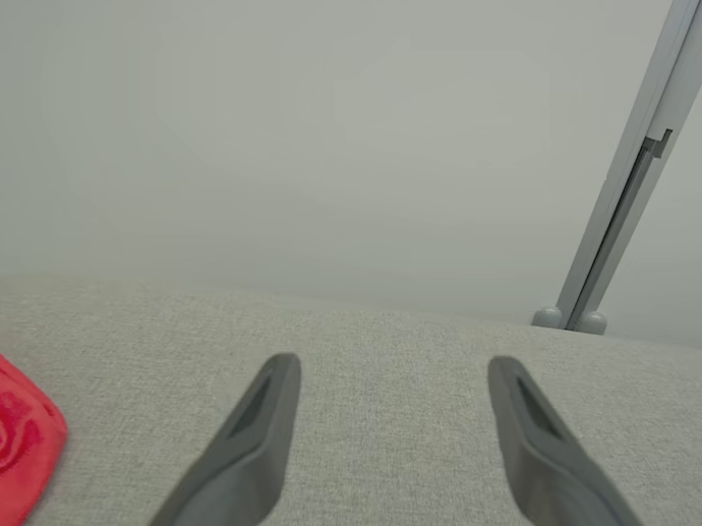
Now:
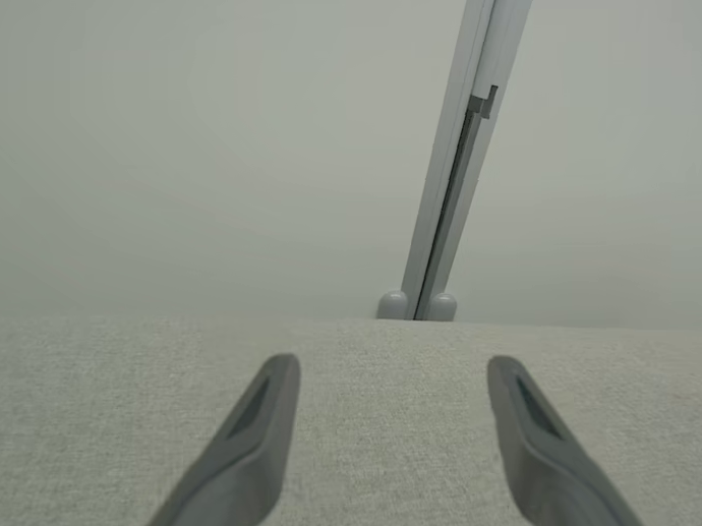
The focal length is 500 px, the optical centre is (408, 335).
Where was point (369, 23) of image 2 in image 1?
[564, 77]
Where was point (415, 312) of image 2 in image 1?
[566, 326]
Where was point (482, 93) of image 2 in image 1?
[657, 135]
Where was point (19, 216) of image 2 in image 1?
[267, 220]
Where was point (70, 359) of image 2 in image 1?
[353, 332]
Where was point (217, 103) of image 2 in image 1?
[428, 140]
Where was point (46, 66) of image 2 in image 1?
[307, 109]
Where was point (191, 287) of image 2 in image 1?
[382, 286]
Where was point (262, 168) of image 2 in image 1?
[455, 193]
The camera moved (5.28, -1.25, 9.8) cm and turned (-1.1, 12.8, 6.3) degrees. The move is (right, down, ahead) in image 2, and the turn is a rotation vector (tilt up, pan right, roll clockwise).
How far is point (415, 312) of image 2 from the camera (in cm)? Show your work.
Same point in image 1: (566, 326)
Lens distortion: small
Without the rotation = (566, 326) rotated by (1.1, -12.8, -6.3) degrees = (447, 306)
Shift in x = 447 - 415 = 32 px
Pixels from centre = 447 - 408 = 39 px
Depth = (focal length × move right - pixels from centre × move ahead) / shift = (500 × 5.28 - 39 × 9.8) / 32 = (2640 - 382.2) / 32 = 2257.8 / 32 = 70.6 cm
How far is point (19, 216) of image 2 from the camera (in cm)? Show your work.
Same point in image 1: (267, 220)
Lens distortion: too large to triangulate
Estimated depth ≈ 49.2 cm
